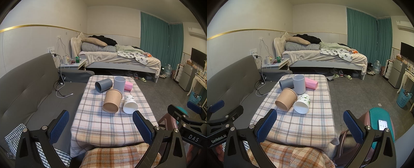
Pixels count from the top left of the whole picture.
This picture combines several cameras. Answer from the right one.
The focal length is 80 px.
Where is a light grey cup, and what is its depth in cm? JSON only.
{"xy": [299, 84], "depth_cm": 43.9}
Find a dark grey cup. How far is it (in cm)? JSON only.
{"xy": [286, 83], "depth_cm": 49.1}
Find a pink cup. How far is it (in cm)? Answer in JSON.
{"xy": [311, 83], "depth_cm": 50.2}
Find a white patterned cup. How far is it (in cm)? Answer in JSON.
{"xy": [302, 103], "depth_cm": 33.3}
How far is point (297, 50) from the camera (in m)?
1.702
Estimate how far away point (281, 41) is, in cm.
164.7
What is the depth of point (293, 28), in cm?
243.0
